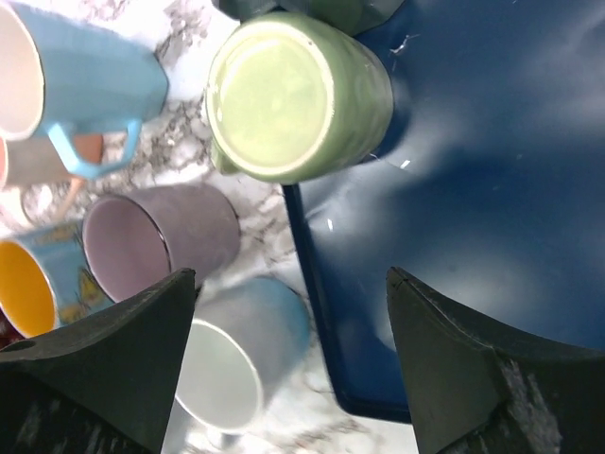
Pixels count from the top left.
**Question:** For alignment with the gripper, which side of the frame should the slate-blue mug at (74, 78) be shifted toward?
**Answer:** Right

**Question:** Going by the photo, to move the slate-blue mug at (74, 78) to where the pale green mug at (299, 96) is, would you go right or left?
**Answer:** Right

